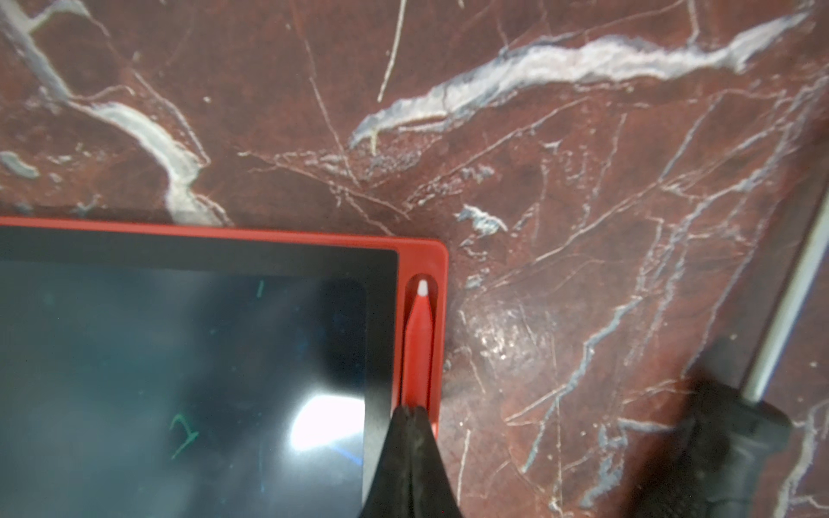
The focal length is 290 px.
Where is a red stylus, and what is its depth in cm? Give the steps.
Pixel: (419, 340)
Endpoints: (414, 406), (423, 279)
Span in pixels = sqrt((423 - 414)^2 + (406 - 279)^2) = 127 px
Physical span: about 3.8 cm
Distance = focal length * physical span / span in pixels = 290 * 3.8 / 127 = 8.7 cm
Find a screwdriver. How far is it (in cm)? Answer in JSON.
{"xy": [739, 424], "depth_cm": 9.1}
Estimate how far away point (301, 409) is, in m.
0.10
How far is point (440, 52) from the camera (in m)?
0.08
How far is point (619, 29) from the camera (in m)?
0.08
